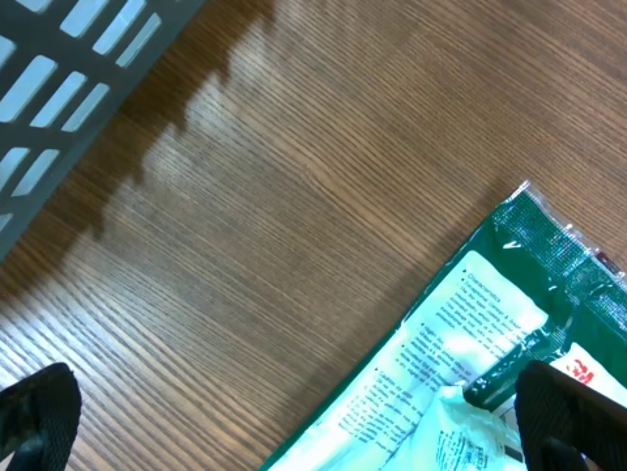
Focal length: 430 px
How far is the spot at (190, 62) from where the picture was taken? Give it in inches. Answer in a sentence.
The estimated depth of the spot at (190, 62) from the camera is 9.0 inches.
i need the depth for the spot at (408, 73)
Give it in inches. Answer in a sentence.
Measured from the camera, the spot at (408, 73) is 9.0 inches away.
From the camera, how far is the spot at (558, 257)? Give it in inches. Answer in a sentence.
Along the camera's viewing axis, the spot at (558, 257) is 9.0 inches out.
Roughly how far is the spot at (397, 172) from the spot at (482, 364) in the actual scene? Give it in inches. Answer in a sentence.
Measured point to point, the spot at (397, 172) and the spot at (482, 364) are 4.4 inches apart.
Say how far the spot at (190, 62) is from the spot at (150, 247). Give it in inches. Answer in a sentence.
The spot at (150, 247) lies at a distance from the spot at (190, 62) of about 4.1 inches.
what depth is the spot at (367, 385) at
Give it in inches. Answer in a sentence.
The photo places the spot at (367, 385) at a depth of 9.1 inches.
